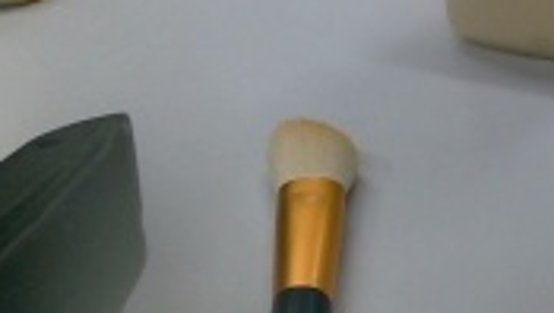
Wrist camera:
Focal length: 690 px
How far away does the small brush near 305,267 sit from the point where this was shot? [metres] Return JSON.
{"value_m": 0.203}
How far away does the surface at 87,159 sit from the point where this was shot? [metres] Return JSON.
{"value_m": 0.081}
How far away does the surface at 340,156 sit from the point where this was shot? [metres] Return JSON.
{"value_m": 0.235}
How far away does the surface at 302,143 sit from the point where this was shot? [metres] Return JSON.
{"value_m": 0.239}
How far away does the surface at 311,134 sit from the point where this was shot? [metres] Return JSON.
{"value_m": 0.241}
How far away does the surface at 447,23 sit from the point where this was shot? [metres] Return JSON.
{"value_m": 0.328}
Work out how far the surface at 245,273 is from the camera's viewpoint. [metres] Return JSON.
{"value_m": 0.225}
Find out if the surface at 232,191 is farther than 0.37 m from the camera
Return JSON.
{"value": false}
